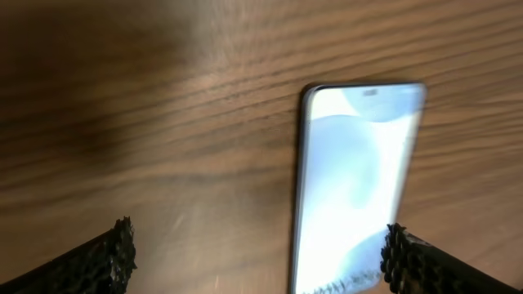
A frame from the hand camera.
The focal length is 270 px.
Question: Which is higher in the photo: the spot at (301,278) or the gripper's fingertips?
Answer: the gripper's fingertips

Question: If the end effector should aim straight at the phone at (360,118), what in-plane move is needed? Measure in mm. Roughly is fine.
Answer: right by 53, up by 24

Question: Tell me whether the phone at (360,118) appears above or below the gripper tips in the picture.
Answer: above

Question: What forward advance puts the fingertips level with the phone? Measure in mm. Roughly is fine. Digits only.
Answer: 63

